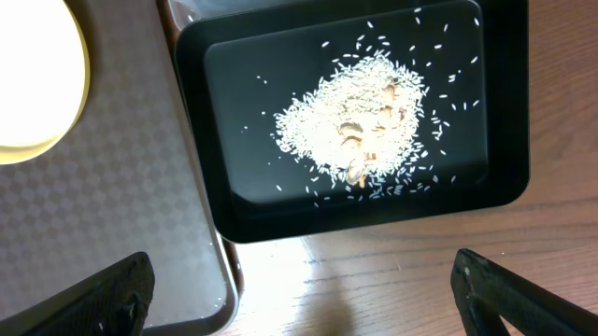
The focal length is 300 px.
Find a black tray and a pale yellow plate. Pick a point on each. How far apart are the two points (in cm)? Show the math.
Black tray: pixel (263, 43), depth: about 27.1 cm
Pale yellow plate: pixel (44, 57), depth: about 27.5 cm
Gap across the image: about 20.1 cm
Depth gap = 27.5 - 27.1 = 0.4 cm
Distance = sqrt(gap across the image^2 + depth gap^2) = sqrt(20.1^2 + 0.4^2) = 20.1 cm
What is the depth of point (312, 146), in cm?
28.8
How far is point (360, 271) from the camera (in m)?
0.319
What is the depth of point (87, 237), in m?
0.313
